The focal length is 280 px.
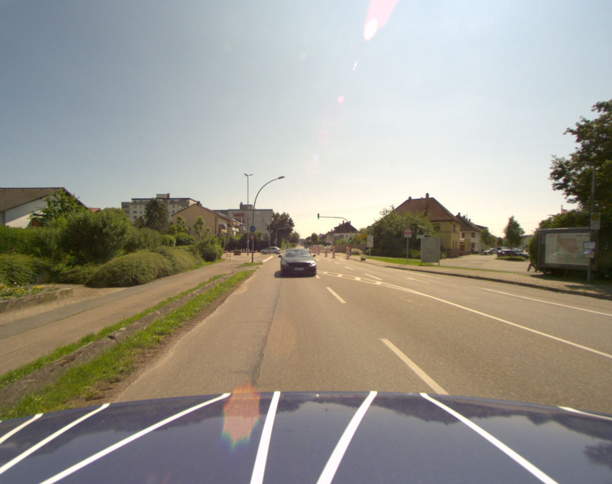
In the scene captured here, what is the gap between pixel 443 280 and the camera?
15.5 metres

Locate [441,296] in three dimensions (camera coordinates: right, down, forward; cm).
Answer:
(457, 188, 1029)

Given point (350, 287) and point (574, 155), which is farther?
point (574, 155)

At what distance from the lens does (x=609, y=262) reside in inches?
577

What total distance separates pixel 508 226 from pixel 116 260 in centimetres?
5233

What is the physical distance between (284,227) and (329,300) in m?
65.4

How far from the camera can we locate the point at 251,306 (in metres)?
7.88

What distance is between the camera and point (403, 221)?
49.4 m

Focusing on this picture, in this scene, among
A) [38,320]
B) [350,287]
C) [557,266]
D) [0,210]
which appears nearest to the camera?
[38,320]

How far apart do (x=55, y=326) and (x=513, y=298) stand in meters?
13.9

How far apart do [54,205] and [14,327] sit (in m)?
20.9

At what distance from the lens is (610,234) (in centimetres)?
1464

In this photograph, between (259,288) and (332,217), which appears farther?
(332,217)

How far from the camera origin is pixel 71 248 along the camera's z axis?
1403 cm

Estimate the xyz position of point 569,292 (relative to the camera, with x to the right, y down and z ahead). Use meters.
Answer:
(10.21, 1.98, 12.29)

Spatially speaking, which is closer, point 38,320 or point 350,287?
point 38,320

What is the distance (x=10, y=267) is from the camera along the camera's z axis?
1109 centimetres

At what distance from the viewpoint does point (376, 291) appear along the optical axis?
10.6m

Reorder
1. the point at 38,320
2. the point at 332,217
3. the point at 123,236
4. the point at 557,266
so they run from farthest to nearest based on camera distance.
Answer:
the point at 332,217
the point at 557,266
the point at 123,236
the point at 38,320

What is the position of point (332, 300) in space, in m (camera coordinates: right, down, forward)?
(0.75, 1.77, 8.74)

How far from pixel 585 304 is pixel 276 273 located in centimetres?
1304

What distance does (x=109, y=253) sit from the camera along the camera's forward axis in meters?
14.6

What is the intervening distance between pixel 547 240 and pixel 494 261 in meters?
27.3
